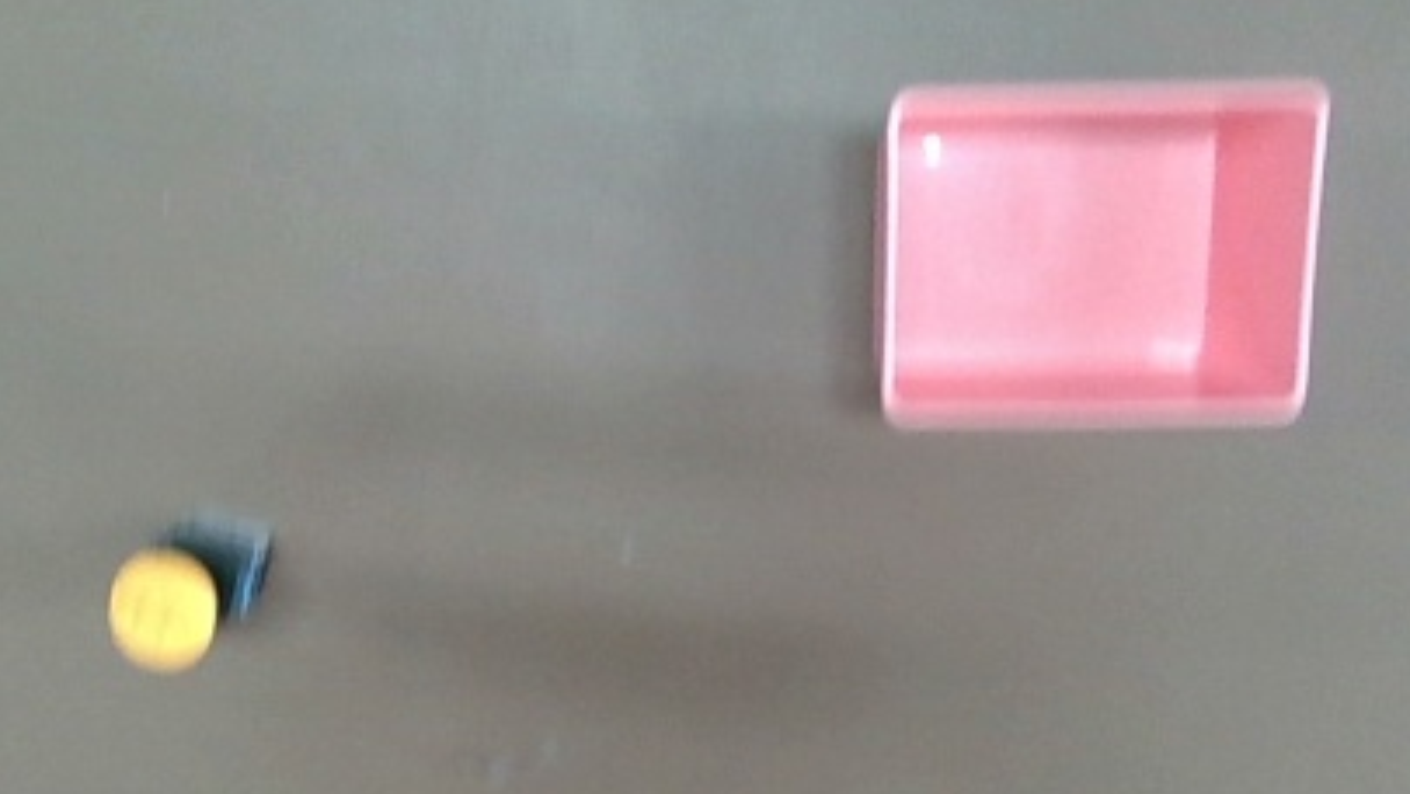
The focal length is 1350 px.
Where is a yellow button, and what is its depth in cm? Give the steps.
Position in the image: (161, 607)
Edge pixels: (163, 551), (163, 670)
Size in pixels = 670 - 551 = 119 px
Real size ≈ 4.2 cm
Depth = focal length * real size / size in pixels = 1350 * 4.2 / 119 = 47.6 cm
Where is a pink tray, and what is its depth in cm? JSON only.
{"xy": [1091, 242], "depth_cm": 51.3}
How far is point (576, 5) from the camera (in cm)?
50.8
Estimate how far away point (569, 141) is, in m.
0.518
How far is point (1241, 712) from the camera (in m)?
0.549
